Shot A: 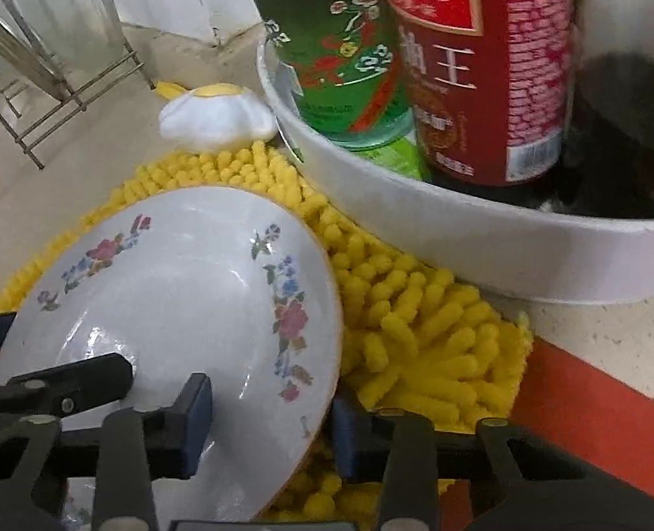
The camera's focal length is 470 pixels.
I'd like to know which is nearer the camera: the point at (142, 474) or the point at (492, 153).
the point at (142, 474)
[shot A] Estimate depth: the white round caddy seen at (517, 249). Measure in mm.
149 mm
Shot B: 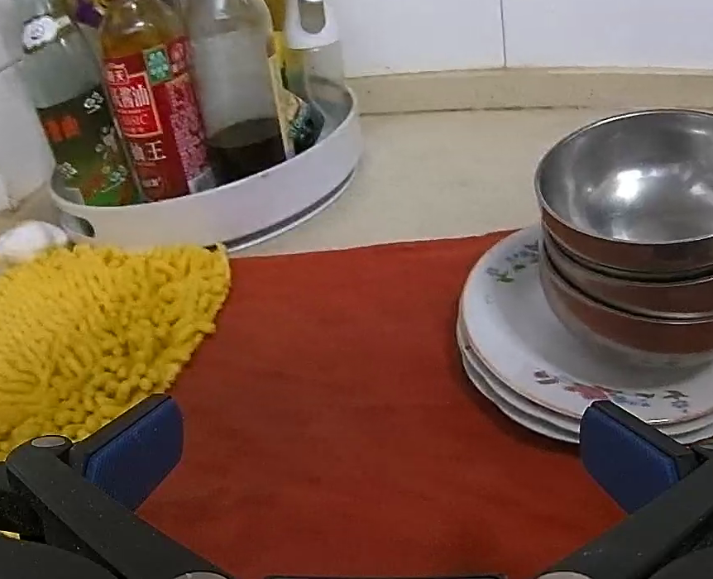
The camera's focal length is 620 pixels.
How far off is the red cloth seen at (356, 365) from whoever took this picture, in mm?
332 mm
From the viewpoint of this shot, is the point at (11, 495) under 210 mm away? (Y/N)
Y
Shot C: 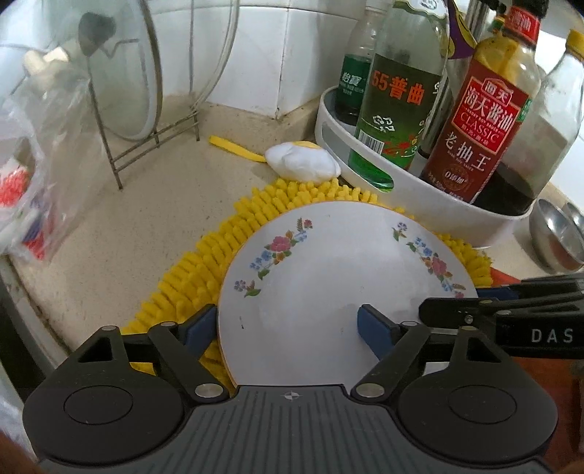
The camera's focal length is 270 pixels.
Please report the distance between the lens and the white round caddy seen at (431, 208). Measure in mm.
206 mm
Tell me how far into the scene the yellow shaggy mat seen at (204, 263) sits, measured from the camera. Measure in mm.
180 mm
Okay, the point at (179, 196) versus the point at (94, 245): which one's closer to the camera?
the point at (94, 245)
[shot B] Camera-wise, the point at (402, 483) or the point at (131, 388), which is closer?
the point at (402, 483)
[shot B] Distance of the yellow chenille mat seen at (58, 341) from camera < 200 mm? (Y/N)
N
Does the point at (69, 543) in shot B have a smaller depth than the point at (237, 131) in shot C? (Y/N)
Y
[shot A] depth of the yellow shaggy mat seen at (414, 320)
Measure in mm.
165 mm
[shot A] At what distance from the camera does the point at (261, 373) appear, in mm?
147 mm
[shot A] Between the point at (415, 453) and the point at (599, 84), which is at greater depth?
the point at (599, 84)
